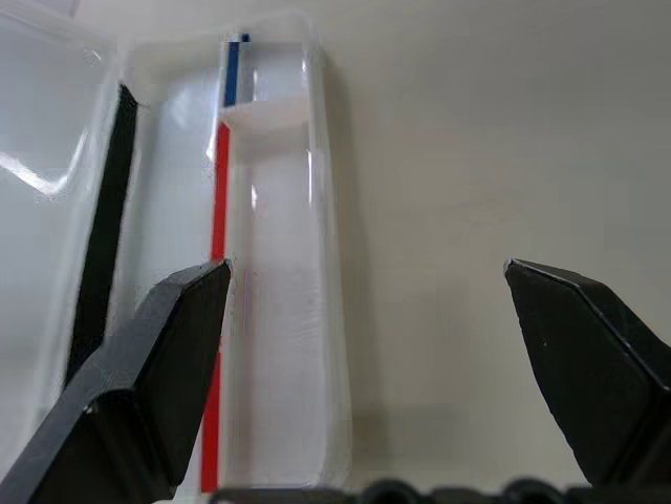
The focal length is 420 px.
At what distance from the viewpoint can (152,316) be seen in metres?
0.071

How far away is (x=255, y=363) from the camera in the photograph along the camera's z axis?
5.03 inches

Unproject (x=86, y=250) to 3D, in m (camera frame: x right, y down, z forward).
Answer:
(-0.098, -0.001, 0.163)

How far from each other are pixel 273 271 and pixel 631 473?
0.105 meters

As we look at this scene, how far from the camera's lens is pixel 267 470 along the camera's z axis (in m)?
0.115

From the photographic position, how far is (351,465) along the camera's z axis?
0.115 metres

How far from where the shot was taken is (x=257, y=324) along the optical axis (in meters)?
0.133

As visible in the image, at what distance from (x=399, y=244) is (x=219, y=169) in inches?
2.98

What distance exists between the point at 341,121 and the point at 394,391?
0.350 ft

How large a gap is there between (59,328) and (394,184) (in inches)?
5.23

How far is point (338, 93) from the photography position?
0.175m

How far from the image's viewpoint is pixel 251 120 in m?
0.167

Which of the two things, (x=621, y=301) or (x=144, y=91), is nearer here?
(x=621, y=301)

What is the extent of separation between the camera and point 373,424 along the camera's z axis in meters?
0.119

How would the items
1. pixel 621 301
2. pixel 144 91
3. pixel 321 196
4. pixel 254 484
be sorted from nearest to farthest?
pixel 621 301 → pixel 254 484 → pixel 321 196 → pixel 144 91

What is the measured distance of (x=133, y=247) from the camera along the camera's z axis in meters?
0.161

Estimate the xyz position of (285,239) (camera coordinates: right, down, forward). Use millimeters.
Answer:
(-17, -4, 145)

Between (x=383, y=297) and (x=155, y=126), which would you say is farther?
(x=155, y=126)

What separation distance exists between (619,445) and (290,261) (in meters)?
0.101

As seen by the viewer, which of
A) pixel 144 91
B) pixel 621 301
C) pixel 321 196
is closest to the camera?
pixel 621 301

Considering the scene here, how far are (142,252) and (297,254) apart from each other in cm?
6.4

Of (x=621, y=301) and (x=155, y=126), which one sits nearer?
(x=621, y=301)

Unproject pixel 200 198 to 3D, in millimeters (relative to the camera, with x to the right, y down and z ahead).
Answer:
(-53, -21, 164)
